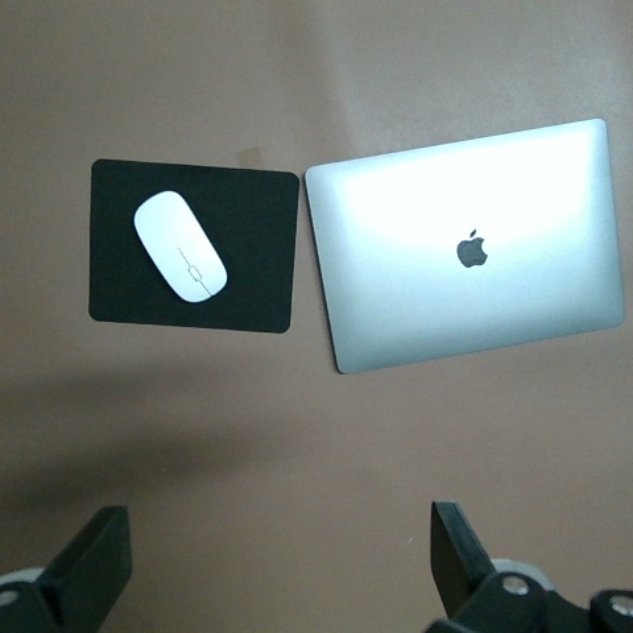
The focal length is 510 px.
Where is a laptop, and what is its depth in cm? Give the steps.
Pixel: (464, 247)
Endpoints: (321, 271), (615, 222)
Apparent size = sqrt((615 - 321)^2 + (271 - 222)^2) = 298 px
Physical size ≈ 30.2 cm
Depth = focal length * physical size / apparent size = 510 * 30.2 / 298 = 51.7 cm
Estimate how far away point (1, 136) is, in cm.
49.7
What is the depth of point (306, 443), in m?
0.543
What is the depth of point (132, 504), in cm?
54.8
